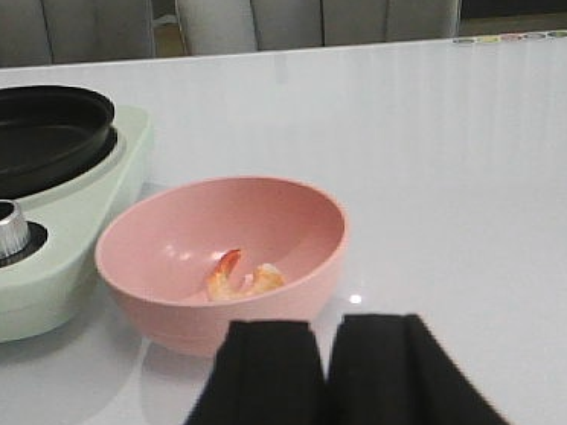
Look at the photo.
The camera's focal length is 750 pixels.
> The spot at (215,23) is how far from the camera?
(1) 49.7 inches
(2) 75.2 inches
(1) 49.7 inches
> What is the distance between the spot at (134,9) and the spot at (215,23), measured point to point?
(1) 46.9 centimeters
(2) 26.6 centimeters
(1) 46.9 centimeters
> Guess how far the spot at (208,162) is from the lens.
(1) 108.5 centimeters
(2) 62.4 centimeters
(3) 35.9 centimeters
(2) 62.4 centimeters
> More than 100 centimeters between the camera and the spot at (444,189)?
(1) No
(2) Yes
(1) No
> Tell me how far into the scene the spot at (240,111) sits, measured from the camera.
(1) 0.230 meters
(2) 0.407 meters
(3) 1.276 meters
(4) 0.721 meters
(4) 0.721 meters
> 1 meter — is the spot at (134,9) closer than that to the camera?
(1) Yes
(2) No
(2) No
